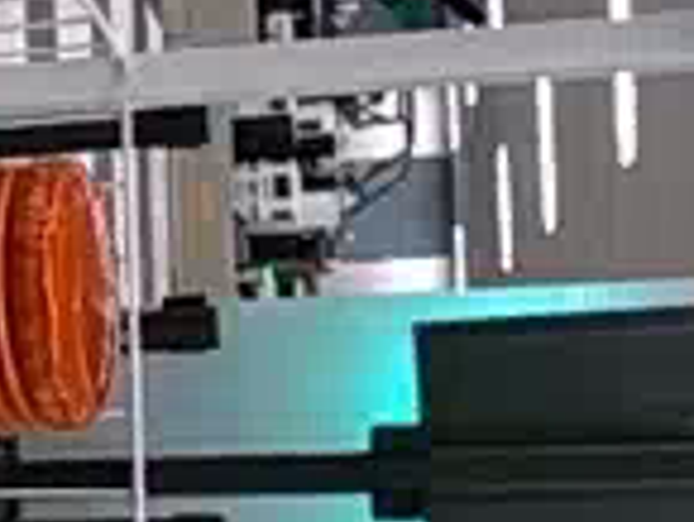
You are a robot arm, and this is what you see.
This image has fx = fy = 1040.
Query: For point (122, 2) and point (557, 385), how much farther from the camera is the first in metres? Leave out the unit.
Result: 3.95
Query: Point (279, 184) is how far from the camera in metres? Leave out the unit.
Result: 8.48
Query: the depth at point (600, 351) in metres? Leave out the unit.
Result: 1.29
